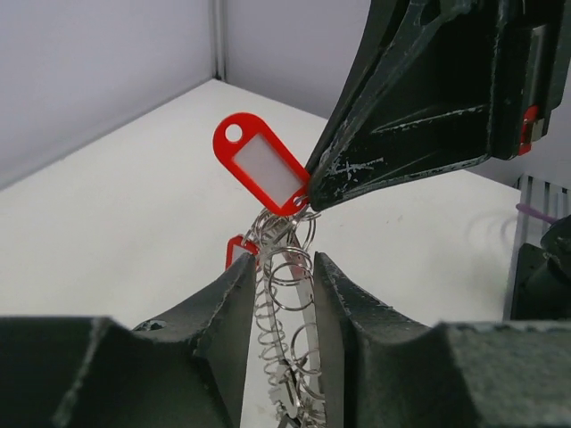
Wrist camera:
From this vantage point, how far off is point (169, 45) in centimetres? No need to be exact. Tell me briefly.
Answer: 73 cm, roughly.
From this vantage point, how far off is point (338, 300) in centimetres? No need to be exact. Tell me briefly.
Answer: 9 cm, roughly.
From this vantage point, how far off is point (389, 69) in centimetres? No need to be exact. Tell me briefly.
Answer: 13 cm, roughly.
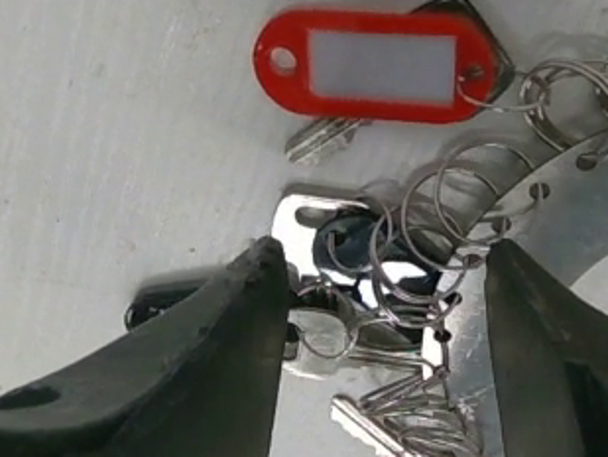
From this vantage point, how far off is point (264, 77) in centimetres? No need to be exact. Tell me briefly.
Answer: 16 cm, roughly.
From this vantage point, how far off is point (122, 64) in centimetres? No need to be exact. Tell me briefly.
Answer: 17 cm, roughly.
From this vantage point, how far off is point (136, 113) in centimetres? No need to be exact. Tell me briefly.
Answer: 17 cm, roughly.
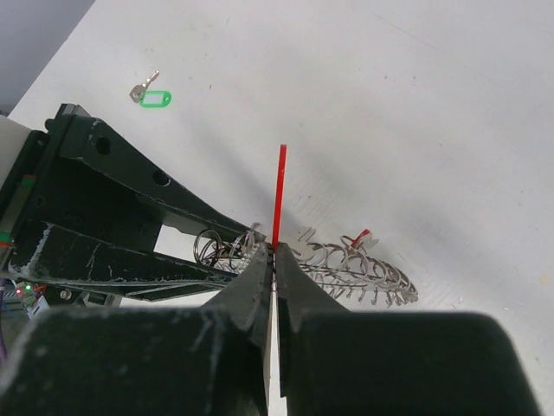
From this vantage point, how far off is point (274, 94) in centimetres? No need to be exact. Tell me briefly.
Answer: 39 cm, roughly.
From this vantage point, how far off is point (93, 86) in centimetres? No need to be exact. Tell me briefly.
Answer: 49 cm, roughly.
From this vantage point, how far off is point (285, 214) in centimetres? No need to be exact. Tell me briefly.
Answer: 35 cm, roughly.
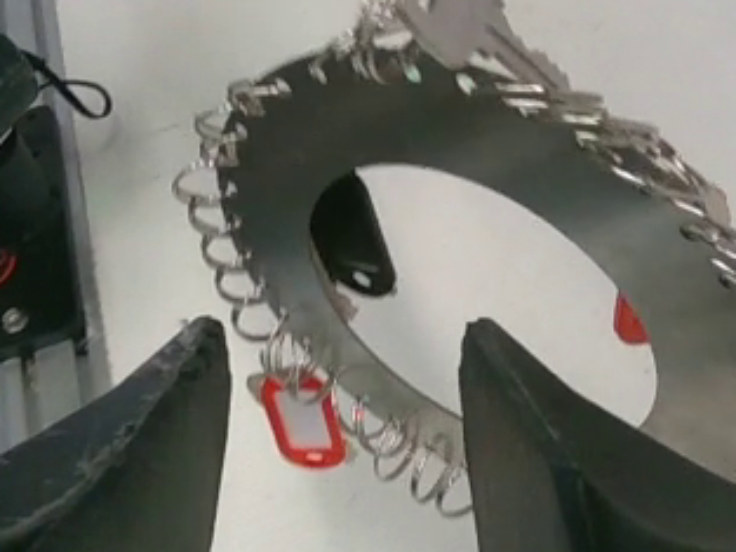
From this vantage point, how far off is point (151, 478) in centimetres? No need to be exact. Tell me briefly.
Answer: 9 cm, roughly.
From this vantage point, how far off is point (99, 12) in centimetres? No need to be exact. Tell me briefly.
Answer: 69 cm, roughly.
From this vantage point, how far off is point (198, 276) in centimetres? No need to be exact. Tell me briefly.
Answer: 52 cm, roughly.
